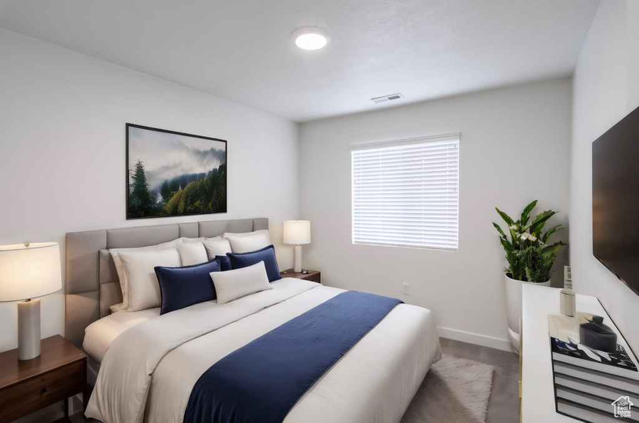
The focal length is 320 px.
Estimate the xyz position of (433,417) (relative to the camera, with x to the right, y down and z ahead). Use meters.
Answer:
(0.82, 1.48, 2.28)

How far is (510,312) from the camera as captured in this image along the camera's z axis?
3004 mm

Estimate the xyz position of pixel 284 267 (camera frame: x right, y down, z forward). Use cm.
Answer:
(-49, 81, 453)

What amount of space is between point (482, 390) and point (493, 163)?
2.17 metres

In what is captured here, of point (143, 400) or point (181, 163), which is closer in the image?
point (143, 400)

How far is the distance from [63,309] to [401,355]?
2513 millimetres

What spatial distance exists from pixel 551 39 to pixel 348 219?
109 inches

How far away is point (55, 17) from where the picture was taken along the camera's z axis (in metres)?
1.98

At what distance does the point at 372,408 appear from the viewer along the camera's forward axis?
5.39 ft

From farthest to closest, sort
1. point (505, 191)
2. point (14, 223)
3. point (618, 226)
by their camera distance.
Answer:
point (505, 191) → point (14, 223) → point (618, 226)

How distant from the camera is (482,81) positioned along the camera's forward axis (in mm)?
3061

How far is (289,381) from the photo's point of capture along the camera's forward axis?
163 centimetres

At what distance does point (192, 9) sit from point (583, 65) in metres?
2.76

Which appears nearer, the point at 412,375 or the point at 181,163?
the point at 412,375

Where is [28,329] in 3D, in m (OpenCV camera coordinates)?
(-1.83, 0.74, 1.99)

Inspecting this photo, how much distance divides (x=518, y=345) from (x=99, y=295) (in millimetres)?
3681

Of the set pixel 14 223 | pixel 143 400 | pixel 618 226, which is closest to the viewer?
pixel 618 226

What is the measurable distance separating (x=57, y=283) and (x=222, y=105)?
2.35 metres

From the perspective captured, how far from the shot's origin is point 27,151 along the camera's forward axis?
2.23 meters

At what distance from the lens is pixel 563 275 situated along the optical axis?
3066 millimetres

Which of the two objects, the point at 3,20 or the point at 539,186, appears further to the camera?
the point at 539,186

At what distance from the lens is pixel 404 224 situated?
3.95 m

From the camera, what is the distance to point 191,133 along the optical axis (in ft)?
10.7
